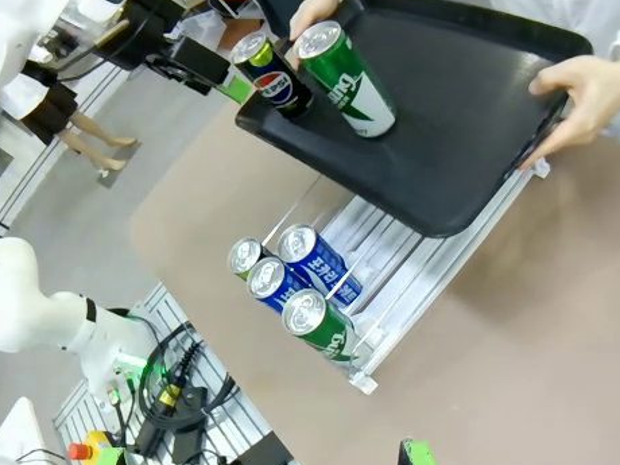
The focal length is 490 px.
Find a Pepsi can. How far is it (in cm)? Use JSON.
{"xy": [271, 282], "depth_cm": 55.5}
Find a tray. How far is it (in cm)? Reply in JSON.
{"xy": [457, 65], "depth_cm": 51.0}
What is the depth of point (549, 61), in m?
0.444
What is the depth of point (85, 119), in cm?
308.1
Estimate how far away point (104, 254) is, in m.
2.821
